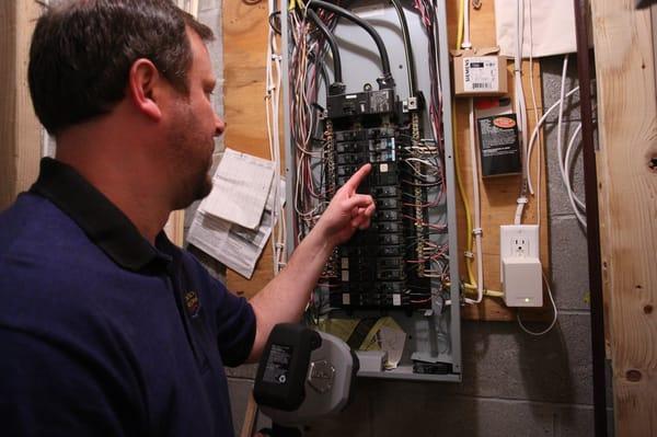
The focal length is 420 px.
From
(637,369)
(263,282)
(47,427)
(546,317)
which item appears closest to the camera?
(47,427)

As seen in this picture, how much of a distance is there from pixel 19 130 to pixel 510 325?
5.32 ft

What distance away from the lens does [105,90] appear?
658 millimetres

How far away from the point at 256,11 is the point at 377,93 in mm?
665

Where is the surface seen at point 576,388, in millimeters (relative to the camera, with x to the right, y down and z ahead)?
(692, 474, 1183)

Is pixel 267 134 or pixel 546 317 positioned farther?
pixel 267 134

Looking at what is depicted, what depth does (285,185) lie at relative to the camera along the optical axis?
1408mm

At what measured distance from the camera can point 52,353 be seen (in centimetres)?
49

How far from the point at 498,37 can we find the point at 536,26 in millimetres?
105

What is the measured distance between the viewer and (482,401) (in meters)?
1.25

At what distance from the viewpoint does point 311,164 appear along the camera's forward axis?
1.37 meters

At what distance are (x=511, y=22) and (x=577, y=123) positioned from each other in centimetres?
35

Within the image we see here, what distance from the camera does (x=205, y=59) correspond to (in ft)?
2.67

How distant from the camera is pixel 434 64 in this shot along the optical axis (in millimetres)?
1246

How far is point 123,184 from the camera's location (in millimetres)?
685

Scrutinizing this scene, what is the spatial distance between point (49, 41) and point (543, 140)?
120cm

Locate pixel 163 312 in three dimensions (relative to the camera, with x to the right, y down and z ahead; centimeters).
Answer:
(-26, 15, 66)

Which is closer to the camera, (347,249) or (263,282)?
(347,249)

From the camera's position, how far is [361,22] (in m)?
1.28

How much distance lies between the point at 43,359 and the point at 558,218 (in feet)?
4.06

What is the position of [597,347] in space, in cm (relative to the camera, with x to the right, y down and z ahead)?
(66, 32, 105)

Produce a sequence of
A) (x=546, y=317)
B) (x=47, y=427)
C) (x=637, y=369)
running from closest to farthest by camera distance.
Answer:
(x=47, y=427) < (x=637, y=369) < (x=546, y=317)

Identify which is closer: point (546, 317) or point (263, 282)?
point (546, 317)
